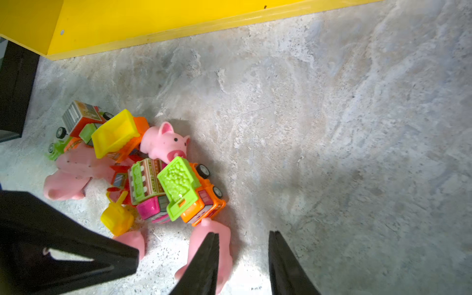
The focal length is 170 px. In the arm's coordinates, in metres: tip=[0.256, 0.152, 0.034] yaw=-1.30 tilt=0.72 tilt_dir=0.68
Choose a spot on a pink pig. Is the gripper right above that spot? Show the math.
Pink pig: pixel (163, 143)
Spot straight below the gripper: (255, 224)
Gap right in the picture ≈ -0.070 m
Gap up in the picture ≈ 0.058 m
Picture right, in the arm's axes = (cos(yaw), sin(yaw)) = (cos(-1.30), sin(-1.30)) = (0.267, -0.964)
Picture up, in the arm's axes = (-sin(yaw), cos(yaw)) = (0.964, 0.267)
Move = gap right * picture right + gap up * picture up = -0.070 * (0.267, -0.964) + 0.058 * (0.964, 0.267) = (0.037, 0.083) m
New position = tip + move = (0.256, 0.152) + (0.037, 0.083) = (0.293, 0.235) m
Length of the move = sqrt(0.037^2 + 0.083^2) = 0.091 m
Lined up (within 0.02 m)? 0.091 >= 0.02, so no
